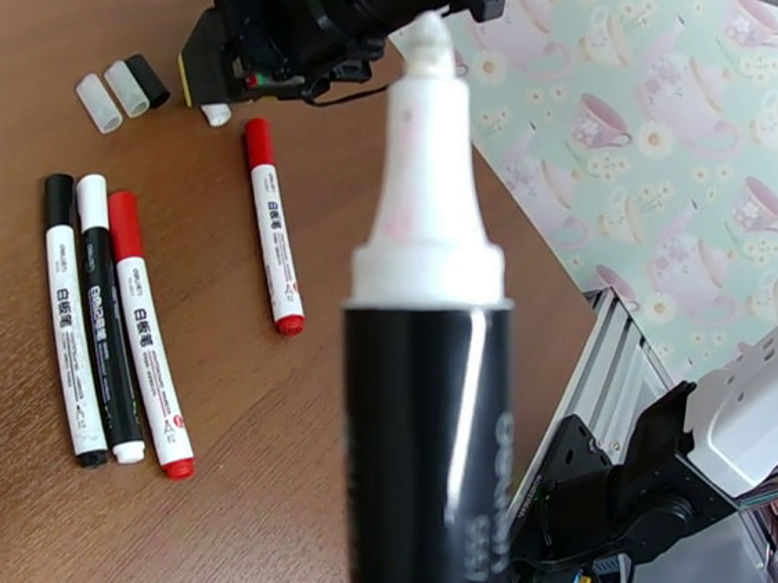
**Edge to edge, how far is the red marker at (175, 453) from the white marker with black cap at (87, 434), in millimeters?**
approximately 22 mm

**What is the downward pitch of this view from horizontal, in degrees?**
approximately 42 deg

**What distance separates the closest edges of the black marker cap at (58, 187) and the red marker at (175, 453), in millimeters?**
approximately 22 mm

